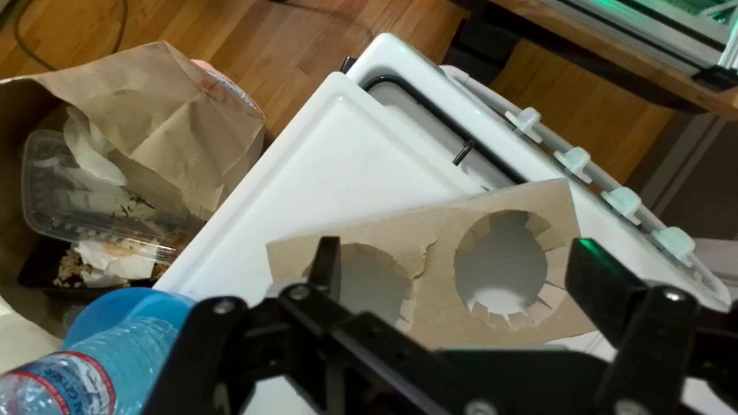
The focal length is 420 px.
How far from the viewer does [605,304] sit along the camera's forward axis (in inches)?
5.23

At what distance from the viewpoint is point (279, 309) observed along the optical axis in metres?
0.113

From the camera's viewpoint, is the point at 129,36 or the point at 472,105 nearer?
the point at 472,105

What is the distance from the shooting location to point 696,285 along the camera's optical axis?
435 mm

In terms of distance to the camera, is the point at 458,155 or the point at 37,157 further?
the point at 37,157

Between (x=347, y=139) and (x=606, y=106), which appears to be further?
(x=606, y=106)

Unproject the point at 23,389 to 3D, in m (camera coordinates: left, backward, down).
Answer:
(0.185, -0.225, 0.096)

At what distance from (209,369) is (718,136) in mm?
1683

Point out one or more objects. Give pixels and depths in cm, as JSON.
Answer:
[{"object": "brown paper bag", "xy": [150, 109], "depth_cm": 53.9}]

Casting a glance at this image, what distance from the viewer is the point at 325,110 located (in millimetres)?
372

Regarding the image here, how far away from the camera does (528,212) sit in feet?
0.968

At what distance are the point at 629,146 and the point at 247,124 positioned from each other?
49.41 inches

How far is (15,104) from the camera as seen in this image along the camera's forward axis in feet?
1.575

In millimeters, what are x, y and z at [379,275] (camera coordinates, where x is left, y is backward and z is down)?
(-6, -338, 53)

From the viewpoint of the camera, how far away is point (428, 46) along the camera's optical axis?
4.773 feet

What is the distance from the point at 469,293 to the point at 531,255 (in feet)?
0.201

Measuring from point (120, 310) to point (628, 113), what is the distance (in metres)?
1.547

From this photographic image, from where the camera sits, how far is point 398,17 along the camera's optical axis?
1.461 metres
